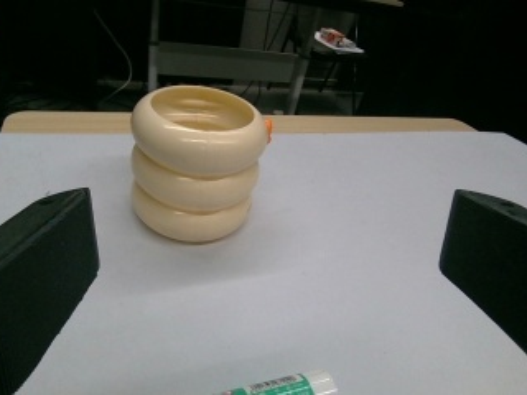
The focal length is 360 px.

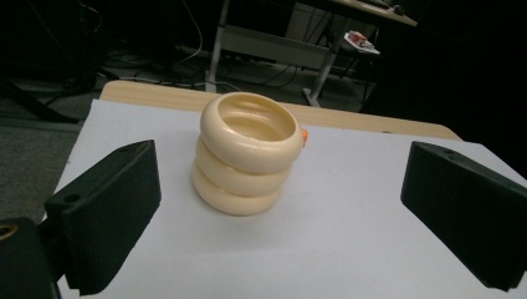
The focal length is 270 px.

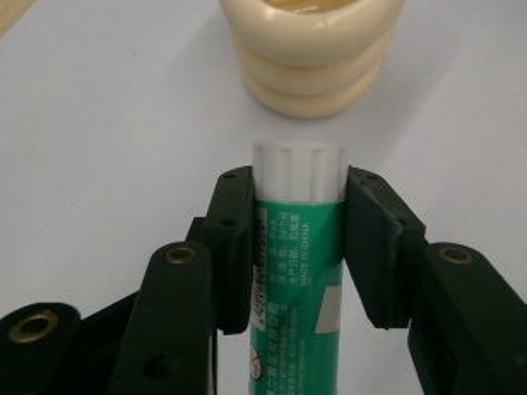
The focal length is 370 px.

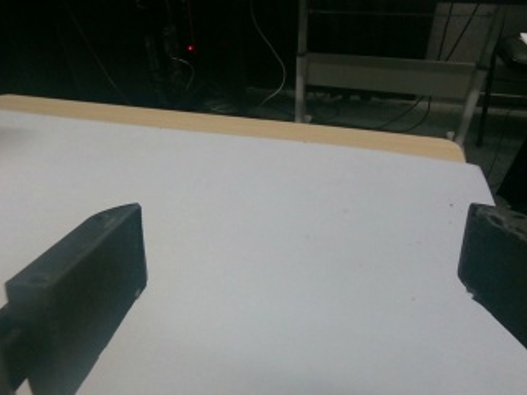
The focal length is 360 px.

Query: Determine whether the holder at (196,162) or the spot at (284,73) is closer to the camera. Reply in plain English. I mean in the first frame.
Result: Closer: the holder at (196,162)
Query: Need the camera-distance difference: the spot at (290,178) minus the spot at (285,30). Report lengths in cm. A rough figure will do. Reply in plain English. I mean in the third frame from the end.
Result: Approximately -169 cm.
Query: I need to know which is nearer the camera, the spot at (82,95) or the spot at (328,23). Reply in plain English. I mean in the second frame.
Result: The spot at (82,95) is the nearer one.
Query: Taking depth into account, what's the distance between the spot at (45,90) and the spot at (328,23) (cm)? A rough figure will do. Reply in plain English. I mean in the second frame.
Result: My estimate is 184 cm.
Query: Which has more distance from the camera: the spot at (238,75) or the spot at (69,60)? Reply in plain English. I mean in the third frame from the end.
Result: The spot at (238,75) is the more distant one.
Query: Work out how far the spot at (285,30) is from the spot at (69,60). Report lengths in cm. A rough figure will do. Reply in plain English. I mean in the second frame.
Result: Just about 143 cm.
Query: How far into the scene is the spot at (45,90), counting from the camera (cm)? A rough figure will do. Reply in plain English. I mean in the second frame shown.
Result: 128 cm, roughly.
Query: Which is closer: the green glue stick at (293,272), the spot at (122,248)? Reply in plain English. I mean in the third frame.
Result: I'd say the green glue stick at (293,272).
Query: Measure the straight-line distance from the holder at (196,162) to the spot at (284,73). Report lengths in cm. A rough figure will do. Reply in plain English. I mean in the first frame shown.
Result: Estimated: 171 cm.
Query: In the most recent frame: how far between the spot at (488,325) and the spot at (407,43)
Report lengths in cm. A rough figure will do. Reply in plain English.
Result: Straight line: 184 cm.
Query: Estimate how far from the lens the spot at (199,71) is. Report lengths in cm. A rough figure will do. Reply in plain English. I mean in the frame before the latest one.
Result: About 29 cm.
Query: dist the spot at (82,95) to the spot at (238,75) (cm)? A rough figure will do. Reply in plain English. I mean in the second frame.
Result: I get 98 cm.
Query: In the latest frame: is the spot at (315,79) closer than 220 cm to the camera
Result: yes
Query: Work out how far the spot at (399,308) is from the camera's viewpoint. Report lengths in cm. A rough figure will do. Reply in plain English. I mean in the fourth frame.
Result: Estimated at 25 cm.
